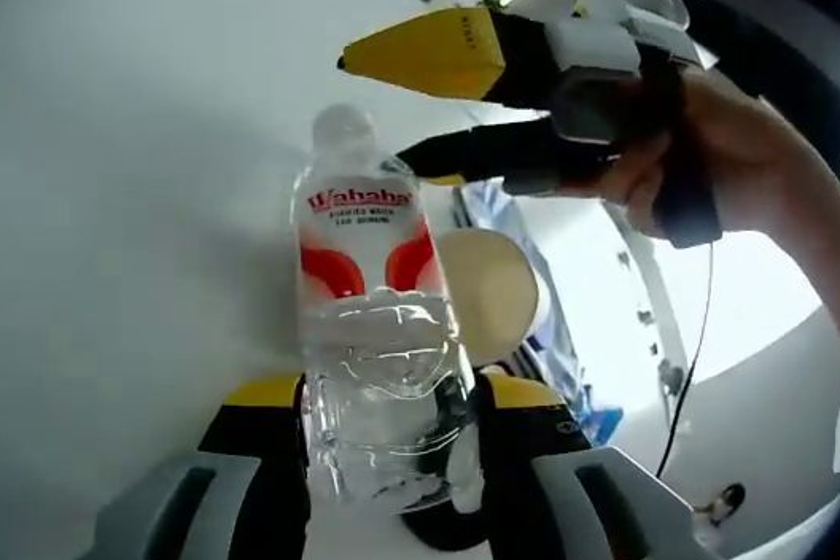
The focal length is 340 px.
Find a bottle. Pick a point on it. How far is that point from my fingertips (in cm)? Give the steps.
Where the fingertips would meet: pixel (377, 364), depth ≈ 12.4 cm
Bottle: pixel (388, 374), depth ≈ 9.5 cm
Forward = object depth - fingertip depth = 9.5 - 12.4 = -2.9 cm
Right of the fingertips ≈ 0.4 cm
Down from the fingertips ≈ -0.9 cm
Distance = sqrt(forward^2 + right^2 + down^2) = sqrt((-2.9)^2 + 0.4^2 + (-0.9)^2) = 3.1 cm
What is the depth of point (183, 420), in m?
0.086
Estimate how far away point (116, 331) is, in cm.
8.4
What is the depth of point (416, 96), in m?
0.347
